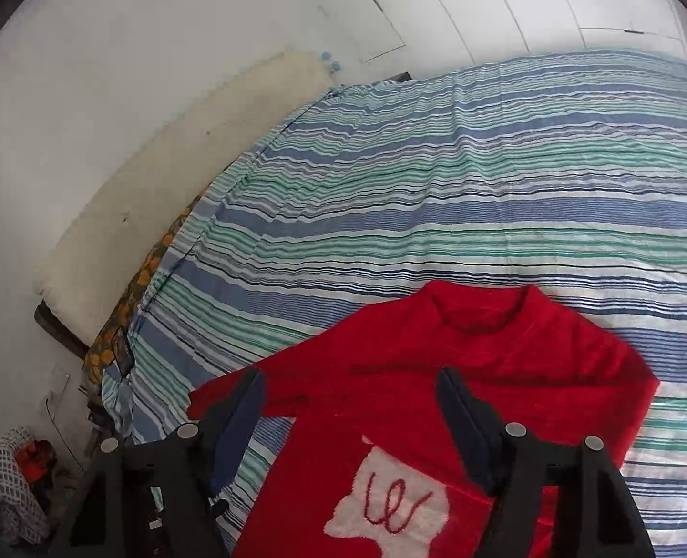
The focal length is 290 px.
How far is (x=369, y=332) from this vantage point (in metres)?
0.35

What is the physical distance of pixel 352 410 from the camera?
296 mm

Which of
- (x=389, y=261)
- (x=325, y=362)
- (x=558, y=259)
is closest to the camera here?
(x=558, y=259)

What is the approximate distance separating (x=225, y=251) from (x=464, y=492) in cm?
66.2

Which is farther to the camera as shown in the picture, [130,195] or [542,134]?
[130,195]

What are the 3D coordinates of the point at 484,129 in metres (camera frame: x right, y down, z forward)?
(0.301, -0.327, 0.523)

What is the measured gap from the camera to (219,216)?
2.394 feet

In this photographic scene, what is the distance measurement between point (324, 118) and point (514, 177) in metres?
0.80

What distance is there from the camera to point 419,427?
0.802 ft

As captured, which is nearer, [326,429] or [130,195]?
[326,429]

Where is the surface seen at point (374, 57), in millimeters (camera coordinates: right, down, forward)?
(203, -1516, 1577)

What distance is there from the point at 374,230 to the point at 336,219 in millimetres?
121

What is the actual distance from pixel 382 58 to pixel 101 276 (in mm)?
1988

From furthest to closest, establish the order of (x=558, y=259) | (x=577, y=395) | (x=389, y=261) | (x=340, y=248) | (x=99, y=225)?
(x=99, y=225), (x=340, y=248), (x=389, y=261), (x=558, y=259), (x=577, y=395)

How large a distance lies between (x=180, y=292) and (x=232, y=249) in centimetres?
16.6

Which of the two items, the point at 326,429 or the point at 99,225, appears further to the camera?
the point at 99,225

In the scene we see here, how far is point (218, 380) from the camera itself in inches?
18.99

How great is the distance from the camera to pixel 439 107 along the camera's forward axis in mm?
711

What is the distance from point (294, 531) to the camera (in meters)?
0.22

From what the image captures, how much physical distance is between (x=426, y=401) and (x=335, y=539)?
0.563 feet

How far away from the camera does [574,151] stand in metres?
0.33

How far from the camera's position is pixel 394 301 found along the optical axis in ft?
1.19

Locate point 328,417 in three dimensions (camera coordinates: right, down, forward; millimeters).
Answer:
(-17, 157, 308)
